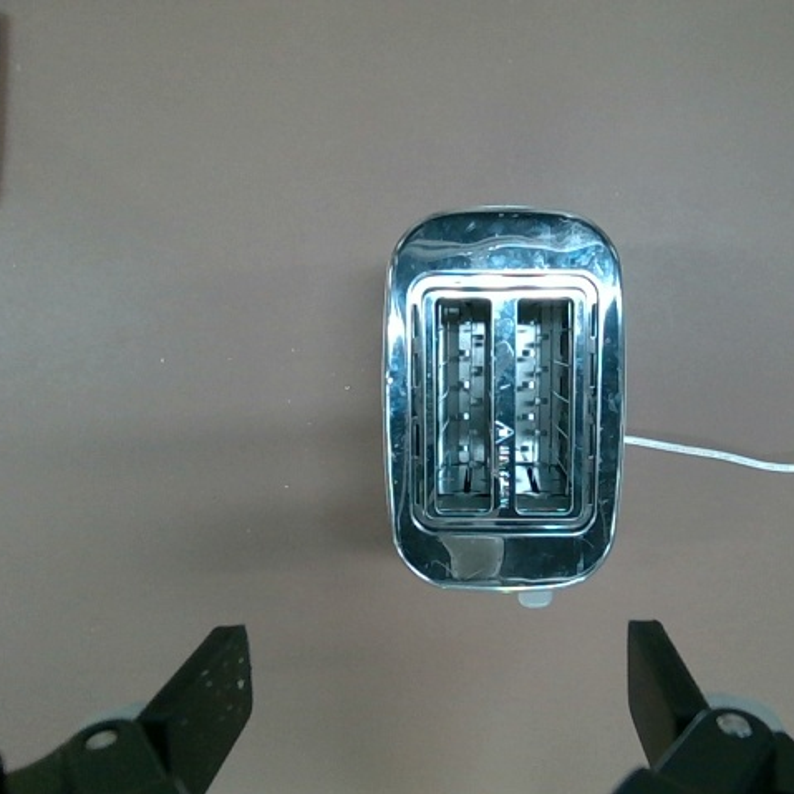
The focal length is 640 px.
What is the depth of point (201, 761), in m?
0.13
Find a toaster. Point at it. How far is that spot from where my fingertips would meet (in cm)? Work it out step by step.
Where the fingertips would meet: pixel (439, 634), depth ≈ 16.4 cm
Toaster: pixel (504, 416), depth ≈ 41.0 cm
Forward = object depth - fingertip depth = 41.0 - 16.4 = 24.6 cm
Right of the fingertips ≈ 2.6 cm
Down from the fingertips ≈ -4.9 cm
Total distance = √(forward² + right² + down²) = √(24.6² + 2.6² + (-4.9)²) = 25.2 cm
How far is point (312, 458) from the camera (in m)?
0.59
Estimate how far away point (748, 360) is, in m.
0.58
